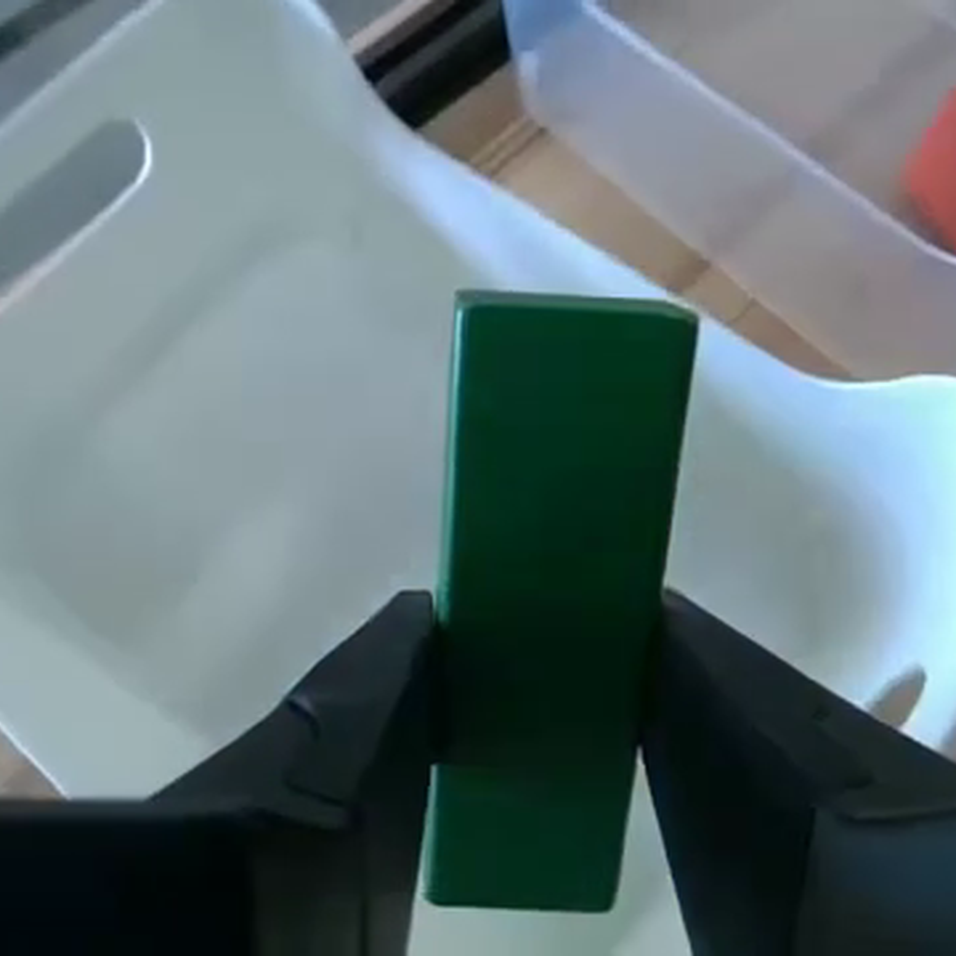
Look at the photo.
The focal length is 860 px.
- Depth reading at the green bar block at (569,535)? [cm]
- roughly 9.1 cm
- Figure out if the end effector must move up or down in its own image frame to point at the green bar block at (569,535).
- up
